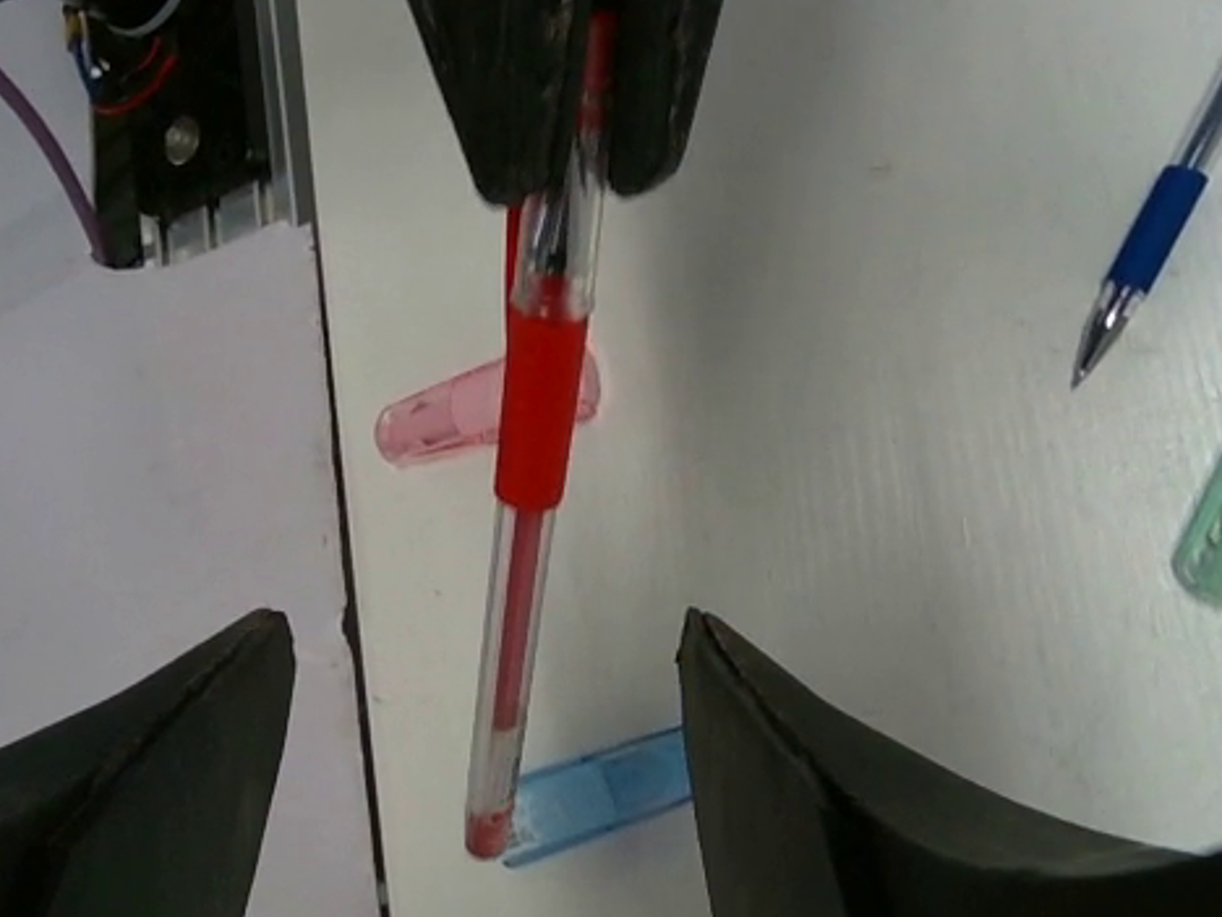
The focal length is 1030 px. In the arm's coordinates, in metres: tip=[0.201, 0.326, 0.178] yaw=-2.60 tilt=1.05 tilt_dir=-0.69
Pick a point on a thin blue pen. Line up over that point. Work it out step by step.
Thin blue pen: pixel (1194, 142)
Where the gripper would land: (503, 635)
Error right in the picture ≈ 0.100 m
Error up in the picture ≈ 0.115 m
Picture right, in the arm's axes = (cos(yaw), sin(yaw)) = (cos(-2.60), sin(-2.60)) = (-0.857, -0.516)
Picture up, in the arm's axes = (-sin(yaw), cos(yaw)) = (0.516, -0.857)
Move = error right × picture right + error up × picture up = 0.100 × (-0.857, -0.516) + 0.115 × (0.516, -0.857) = (-0.026, -0.150) m
Goal = tip + move = (0.201, 0.326) + (-0.026, -0.150) = (0.175, 0.176) m
Distance to move = √((-0.026)² + (-0.150)²) = 0.152 m
Lined up already (within 0.02 m)? 0.152 ≥ 0.02, so no
